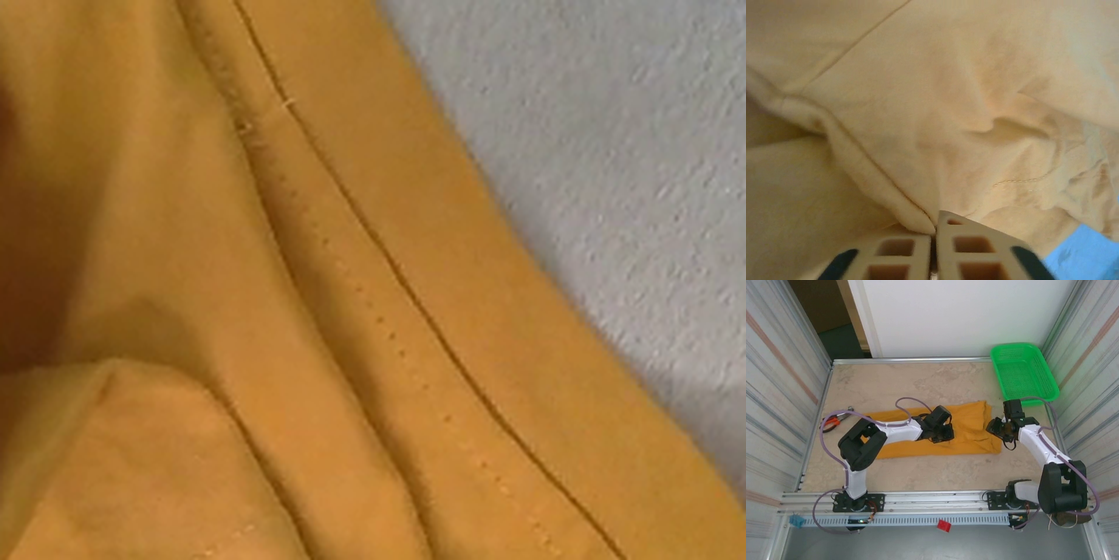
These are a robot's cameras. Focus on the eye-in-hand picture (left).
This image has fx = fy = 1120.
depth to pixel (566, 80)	142 mm
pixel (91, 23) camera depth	152 mm
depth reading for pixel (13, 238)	151 mm
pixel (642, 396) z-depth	140 mm
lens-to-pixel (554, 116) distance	143 mm
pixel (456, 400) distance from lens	146 mm
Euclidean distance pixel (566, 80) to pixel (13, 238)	77 mm
